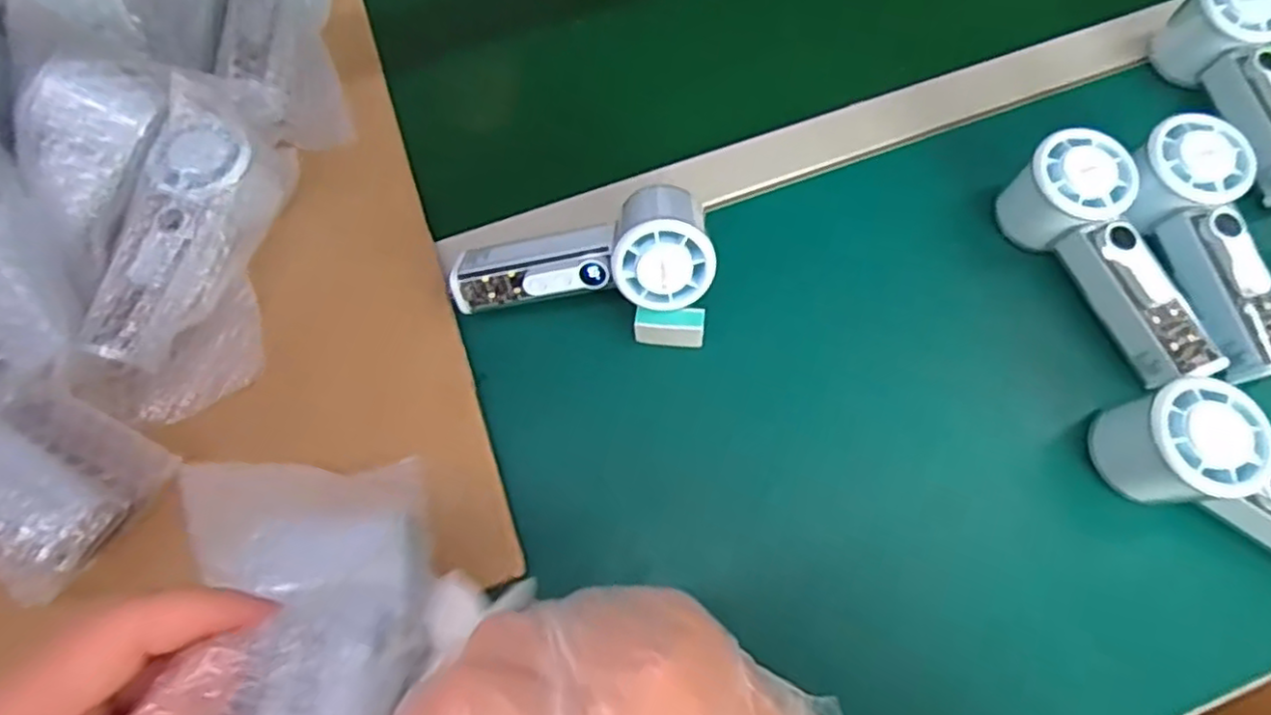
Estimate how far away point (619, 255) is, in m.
0.38
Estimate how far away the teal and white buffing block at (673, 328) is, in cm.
41.2
